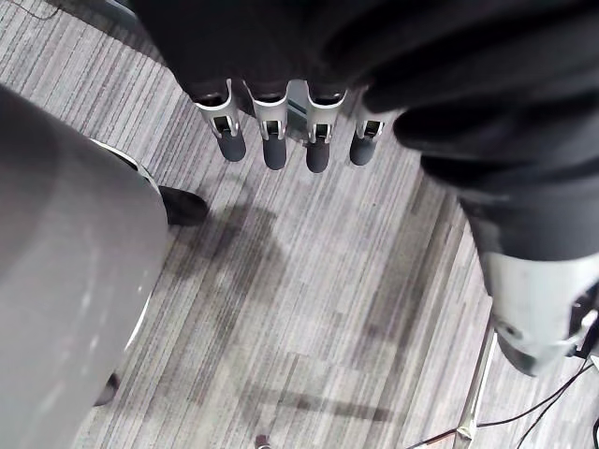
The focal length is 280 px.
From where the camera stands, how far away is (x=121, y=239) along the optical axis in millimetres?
171

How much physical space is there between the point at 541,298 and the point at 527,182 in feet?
0.156

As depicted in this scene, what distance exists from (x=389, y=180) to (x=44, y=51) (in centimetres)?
71.0

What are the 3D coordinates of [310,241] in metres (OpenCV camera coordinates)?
(0.005, 0.020, 0.646)

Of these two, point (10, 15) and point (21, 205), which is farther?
point (10, 15)

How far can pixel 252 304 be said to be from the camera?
60.8cm

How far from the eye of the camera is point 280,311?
0.628 metres

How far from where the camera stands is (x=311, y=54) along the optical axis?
6.8 centimetres

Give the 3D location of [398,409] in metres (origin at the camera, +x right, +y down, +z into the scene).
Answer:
(0.235, 0.461, 0.746)

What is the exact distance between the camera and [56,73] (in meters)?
0.477

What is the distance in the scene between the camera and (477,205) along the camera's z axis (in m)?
0.075

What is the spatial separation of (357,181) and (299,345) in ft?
1.323

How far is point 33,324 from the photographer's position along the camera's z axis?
0.123m

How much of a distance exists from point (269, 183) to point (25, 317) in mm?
512

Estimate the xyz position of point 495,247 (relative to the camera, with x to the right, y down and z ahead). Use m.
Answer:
(0.055, 0.004, 0.084)

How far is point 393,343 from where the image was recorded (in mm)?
732

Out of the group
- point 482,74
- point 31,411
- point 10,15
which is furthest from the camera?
point 10,15

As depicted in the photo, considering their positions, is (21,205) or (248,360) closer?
(21,205)

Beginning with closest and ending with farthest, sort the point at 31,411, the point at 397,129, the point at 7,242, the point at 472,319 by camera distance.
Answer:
the point at 397,129, the point at 7,242, the point at 31,411, the point at 472,319

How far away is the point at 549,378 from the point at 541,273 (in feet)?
4.050

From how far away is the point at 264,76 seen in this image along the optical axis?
7.8 cm

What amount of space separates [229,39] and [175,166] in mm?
542
